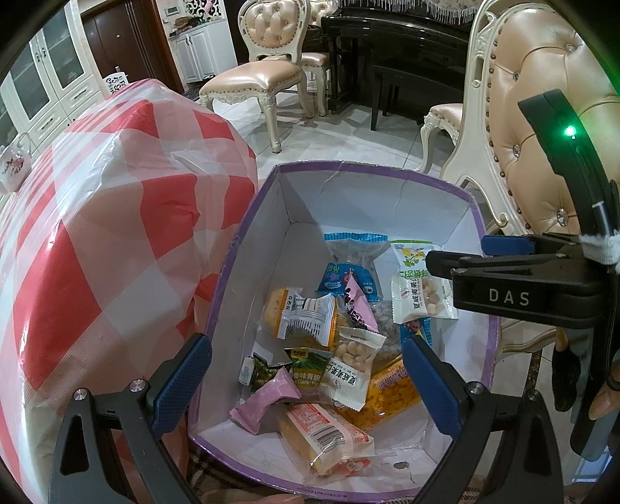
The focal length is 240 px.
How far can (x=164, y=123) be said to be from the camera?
153 mm

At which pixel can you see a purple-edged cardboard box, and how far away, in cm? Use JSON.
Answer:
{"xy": [388, 171], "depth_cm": 23.9}

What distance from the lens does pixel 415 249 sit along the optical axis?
0.28m

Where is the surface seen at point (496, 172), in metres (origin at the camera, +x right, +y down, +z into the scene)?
(0.330, -0.161, 0.292)

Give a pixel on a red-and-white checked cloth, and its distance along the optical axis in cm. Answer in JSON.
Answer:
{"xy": [116, 240], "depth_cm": 9.4}

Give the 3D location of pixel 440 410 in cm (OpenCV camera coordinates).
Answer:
(4.7, 5.1, 6.2)

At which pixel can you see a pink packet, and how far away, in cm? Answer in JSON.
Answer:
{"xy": [267, 399], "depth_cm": 21.6}

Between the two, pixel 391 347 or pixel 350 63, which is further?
pixel 350 63

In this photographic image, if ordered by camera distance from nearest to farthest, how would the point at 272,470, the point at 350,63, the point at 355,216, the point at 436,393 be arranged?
the point at 436,393, the point at 272,470, the point at 355,216, the point at 350,63

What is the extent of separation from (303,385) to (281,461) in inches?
3.43

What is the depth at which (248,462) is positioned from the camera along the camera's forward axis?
147mm

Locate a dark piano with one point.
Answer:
(406, 46)

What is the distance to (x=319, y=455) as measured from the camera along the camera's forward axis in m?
0.15

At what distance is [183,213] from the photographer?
15.2 cm

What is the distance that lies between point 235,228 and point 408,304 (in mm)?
201

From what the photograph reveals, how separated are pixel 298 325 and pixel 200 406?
133 mm

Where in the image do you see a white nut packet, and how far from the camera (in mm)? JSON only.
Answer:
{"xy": [421, 298], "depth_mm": 246}

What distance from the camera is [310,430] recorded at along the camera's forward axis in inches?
6.94

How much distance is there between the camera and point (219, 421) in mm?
207

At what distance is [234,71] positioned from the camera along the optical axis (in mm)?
1012

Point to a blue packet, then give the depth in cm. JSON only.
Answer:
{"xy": [348, 271], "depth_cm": 28.0}

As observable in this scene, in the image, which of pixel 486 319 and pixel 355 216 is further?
pixel 355 216

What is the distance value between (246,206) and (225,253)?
0.200ft
